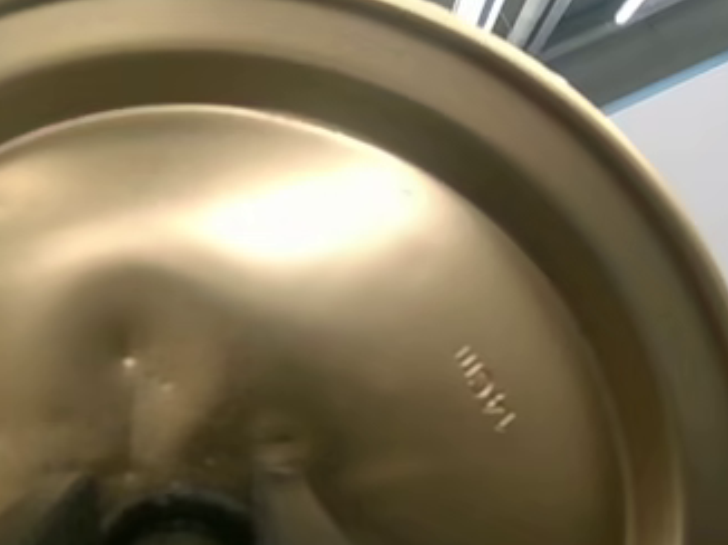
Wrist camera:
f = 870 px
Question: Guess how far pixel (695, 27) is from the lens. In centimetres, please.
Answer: approximately 516.1 cm

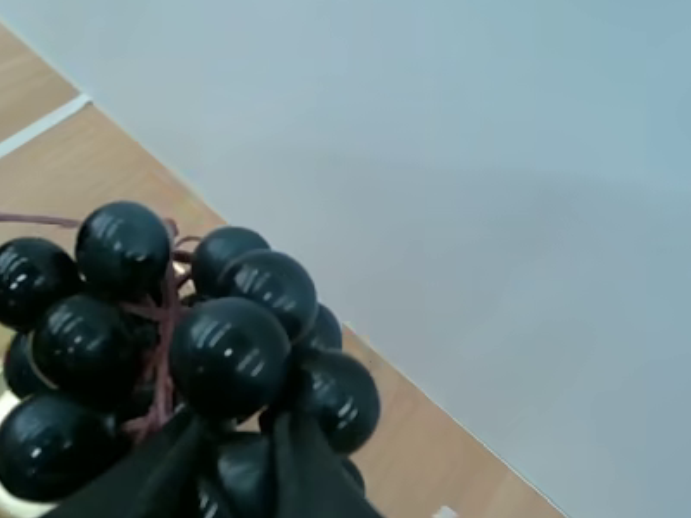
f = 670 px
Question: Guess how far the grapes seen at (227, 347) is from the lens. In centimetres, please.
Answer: approximately 11.4 cm

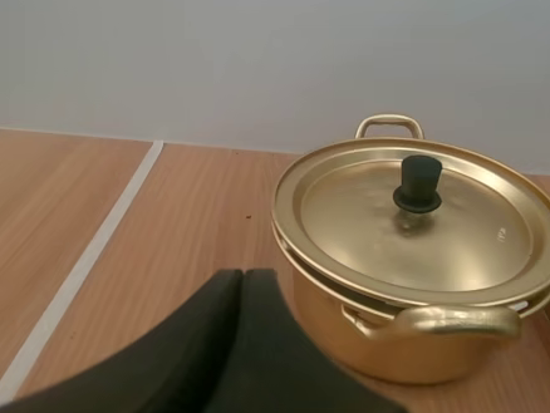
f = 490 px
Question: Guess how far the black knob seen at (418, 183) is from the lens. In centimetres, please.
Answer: approximately 27.0 cm

